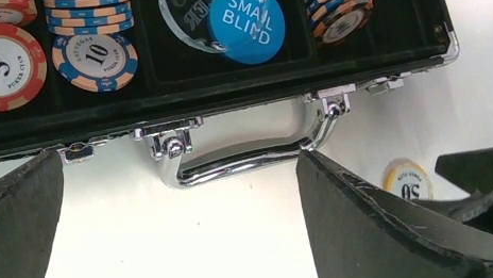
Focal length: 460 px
Relative to my fingers, the metal handle seen at 247,158 is on my right.
Moving straight along its axis, the tool tip reaches the level of the metal handle seen at 247,158 after 56 mm.
